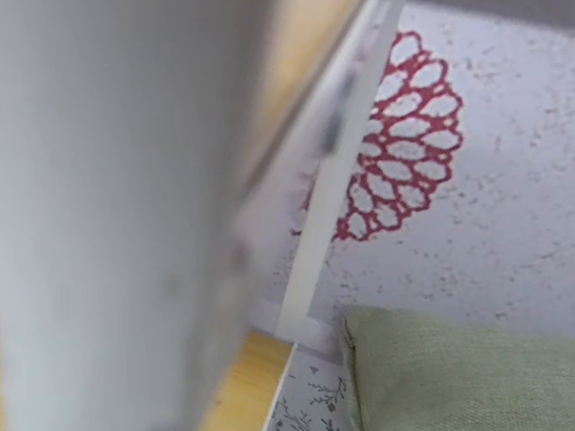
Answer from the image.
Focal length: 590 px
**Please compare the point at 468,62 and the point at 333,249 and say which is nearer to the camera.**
The point at 468,62 is in front.

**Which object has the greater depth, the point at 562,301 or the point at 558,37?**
The point at 562,301, it's more distant.

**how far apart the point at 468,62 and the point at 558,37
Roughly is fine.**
Roughly 48 mm.

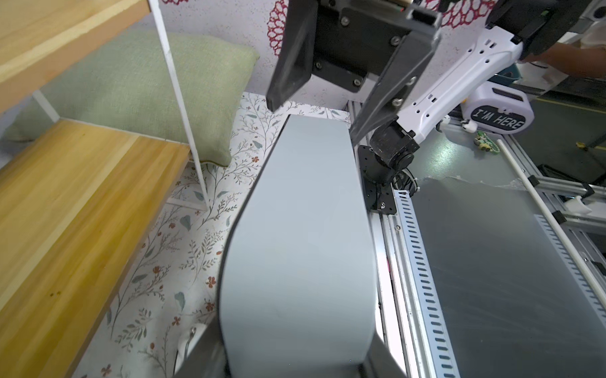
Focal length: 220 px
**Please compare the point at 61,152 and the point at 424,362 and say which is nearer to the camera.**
The point at 61,152 is in front.

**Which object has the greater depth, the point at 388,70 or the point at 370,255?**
The point at 388,70, it's more distant.

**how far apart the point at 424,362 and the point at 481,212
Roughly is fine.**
Roughly 384 mm.

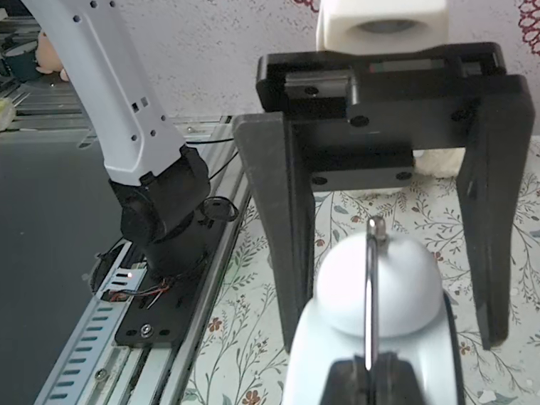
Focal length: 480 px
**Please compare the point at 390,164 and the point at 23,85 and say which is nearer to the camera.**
The point at 390,164 is in front.

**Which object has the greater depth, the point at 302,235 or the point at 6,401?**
The point at 6,401, it's more distant.

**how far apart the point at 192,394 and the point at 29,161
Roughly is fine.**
Roughly 531 mm.

